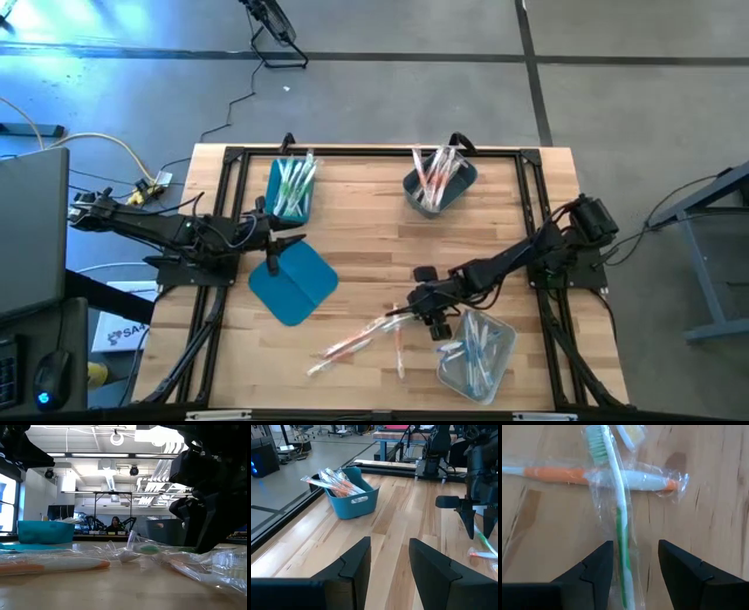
Prompt: How far does the camera sit from the green wrapped toothbrush at (619,522)? In mm, please. Tell me briefly.
Response: Looks like 107 mm.

Prompt: How much farther from the camera is point (524,542) than point (533,585)? In mm, please. Tell me briefly.
Response: My estimate is 84 mm.

Prompt: How far apart, point to point, are point (556,449) and the green wrapped toothbrush at (619,522)? In mm, please. Tell me briefly.
Response: About 84 mm, straight-line.

Prompt: What's the depth to point (606,513)? In mm, please. Tell me briefly.
Response: About 118 mm.

Prompt: From where this photo was taken, how far away is point (548,561)? In mm, please. Tell me briefly.
Response: I'd say 114 mm.

